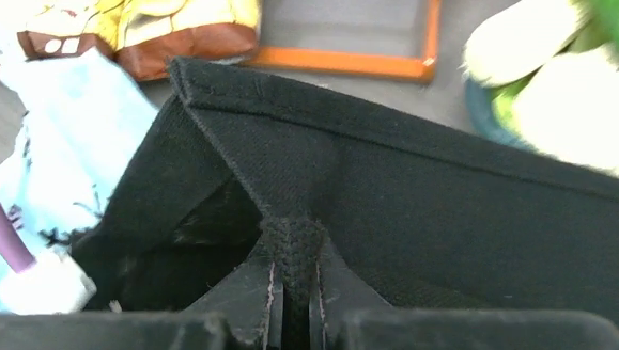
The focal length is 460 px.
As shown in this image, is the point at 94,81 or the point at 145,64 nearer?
the point at 94,81

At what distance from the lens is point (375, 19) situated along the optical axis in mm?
535

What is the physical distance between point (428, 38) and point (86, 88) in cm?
33.1

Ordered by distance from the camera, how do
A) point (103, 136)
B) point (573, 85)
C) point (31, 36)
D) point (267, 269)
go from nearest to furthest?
point (267, 269) → point (573, 85) → point (103, 136) → point (31, 36)

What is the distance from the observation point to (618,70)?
342 mm

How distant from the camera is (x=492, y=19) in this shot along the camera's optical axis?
0.37 metres

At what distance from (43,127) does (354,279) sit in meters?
0.37

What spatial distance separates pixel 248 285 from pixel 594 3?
374mm

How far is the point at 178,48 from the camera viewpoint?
0.46 metres

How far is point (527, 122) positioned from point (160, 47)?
1.139 feet

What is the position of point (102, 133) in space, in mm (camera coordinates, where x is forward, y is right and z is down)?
(396, -178, -35)

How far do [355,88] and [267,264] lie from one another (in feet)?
1.36

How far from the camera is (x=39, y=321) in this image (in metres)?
0.03

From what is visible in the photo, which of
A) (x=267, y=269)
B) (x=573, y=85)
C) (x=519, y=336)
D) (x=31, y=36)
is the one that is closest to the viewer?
(x=519, y=336)

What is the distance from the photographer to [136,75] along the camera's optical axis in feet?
1.58

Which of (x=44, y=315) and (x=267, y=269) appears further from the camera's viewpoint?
(x=267, y=269)

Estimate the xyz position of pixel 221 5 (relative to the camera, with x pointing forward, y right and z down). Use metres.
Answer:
(0.445, -0.084, -0.162)

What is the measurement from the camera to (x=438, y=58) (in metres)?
0.51

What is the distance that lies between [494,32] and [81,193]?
1.147 ft

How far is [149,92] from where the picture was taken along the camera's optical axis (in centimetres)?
50.8

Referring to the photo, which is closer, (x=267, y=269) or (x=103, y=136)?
(x=267, y=269)

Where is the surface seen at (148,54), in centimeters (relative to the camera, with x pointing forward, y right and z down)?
(47.2, -16.5, -12.2)

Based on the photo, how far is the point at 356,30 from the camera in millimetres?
530
